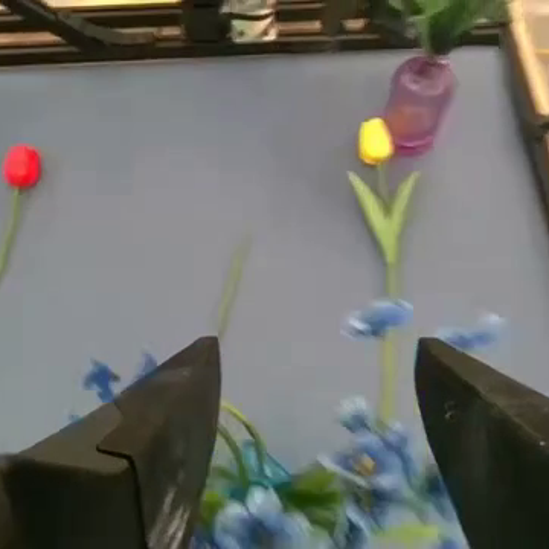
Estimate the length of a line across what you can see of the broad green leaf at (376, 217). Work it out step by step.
Actual size ≈ 9.9 cm
Opposite edges: (358, 175), (394, 257)
Size in pixels = √((394 - 358)² + (257 - 175)²) = 90 px
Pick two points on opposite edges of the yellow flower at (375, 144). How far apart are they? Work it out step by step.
Actual size ≈ 5.0 cm
Opposite edges: (375, 118), (375, 163)
Size in pixels = 163 - 118 = 45 px
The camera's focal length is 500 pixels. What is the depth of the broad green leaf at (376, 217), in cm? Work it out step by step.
Distance from the camera = focal length × actual size / size in pixels = 500 × 9.9 / 90 = 55.0 cm
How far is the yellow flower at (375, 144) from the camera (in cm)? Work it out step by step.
Distance from the camera = focal length × actual size / size in pixels = 500 × 5.0 / 45 = 55.6 cm
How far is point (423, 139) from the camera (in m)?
0.54
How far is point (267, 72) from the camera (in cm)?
61.1
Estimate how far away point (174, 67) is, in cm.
61.5
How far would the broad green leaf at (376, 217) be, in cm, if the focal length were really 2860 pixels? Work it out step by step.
Distance from the camera = focal length × actual size / size in pixels = 2860 × 9.9 / 90 = 314.6 cm
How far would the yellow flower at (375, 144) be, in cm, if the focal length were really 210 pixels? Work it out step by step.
Distance from the camera = focal length × actual size / size in pixels = 210 × 5.0 / 45 = 23.3 cm
